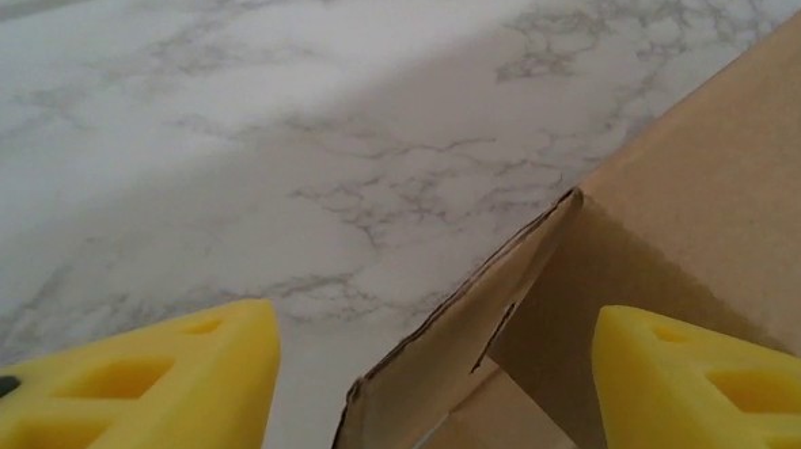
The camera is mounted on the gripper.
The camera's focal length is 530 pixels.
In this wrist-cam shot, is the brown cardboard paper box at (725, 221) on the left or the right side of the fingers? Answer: right
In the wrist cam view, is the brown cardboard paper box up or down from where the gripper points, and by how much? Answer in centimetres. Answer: 1.0 up
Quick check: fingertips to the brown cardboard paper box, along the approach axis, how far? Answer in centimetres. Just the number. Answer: 2.1
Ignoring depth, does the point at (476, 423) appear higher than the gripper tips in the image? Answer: no
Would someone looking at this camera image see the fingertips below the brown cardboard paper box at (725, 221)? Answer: yes
